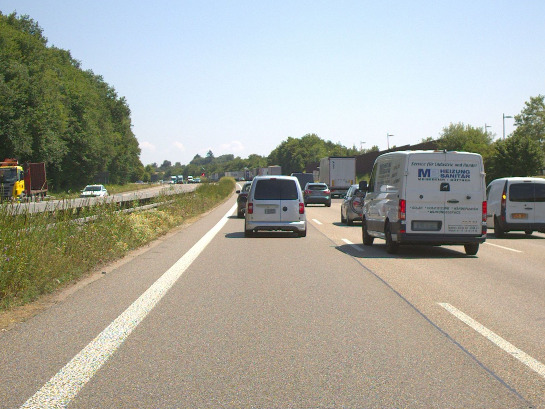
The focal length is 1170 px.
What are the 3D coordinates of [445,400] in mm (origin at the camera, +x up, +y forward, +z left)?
(-1420, 8508, -1259)

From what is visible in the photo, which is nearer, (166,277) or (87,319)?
(87,319)

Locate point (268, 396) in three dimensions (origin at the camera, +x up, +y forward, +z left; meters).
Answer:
(-1.41, 8.60, 0.03)

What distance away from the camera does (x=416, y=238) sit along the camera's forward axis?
23.9 m

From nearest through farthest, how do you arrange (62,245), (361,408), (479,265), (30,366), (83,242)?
(361,408)
(30,366)
(62,245)
(83,242)
(479,265)

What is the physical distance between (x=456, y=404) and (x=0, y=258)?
7.21 m

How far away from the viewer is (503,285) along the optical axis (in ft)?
59.8

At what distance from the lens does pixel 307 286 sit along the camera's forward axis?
17.7 metres

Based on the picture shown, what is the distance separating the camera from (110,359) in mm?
10281

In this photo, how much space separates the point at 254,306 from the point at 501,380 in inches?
224

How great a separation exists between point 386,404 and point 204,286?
9.53 m

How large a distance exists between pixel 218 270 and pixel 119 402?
1247 cm

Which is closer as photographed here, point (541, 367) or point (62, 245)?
point (541, 367)

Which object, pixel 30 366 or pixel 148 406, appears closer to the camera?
pixel 148 406

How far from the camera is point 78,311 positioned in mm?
14049

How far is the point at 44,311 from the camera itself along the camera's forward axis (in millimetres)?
14373

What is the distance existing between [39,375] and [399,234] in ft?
55.7

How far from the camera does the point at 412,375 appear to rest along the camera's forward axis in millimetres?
9515

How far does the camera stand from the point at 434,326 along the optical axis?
511 inches

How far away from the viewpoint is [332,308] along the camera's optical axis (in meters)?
14.5

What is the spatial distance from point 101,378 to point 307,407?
1976 mm

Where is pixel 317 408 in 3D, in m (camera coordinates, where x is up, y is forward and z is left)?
(-1.40, 8.05, -0.31)

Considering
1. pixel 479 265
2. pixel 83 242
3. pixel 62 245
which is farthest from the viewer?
pixel 479 265
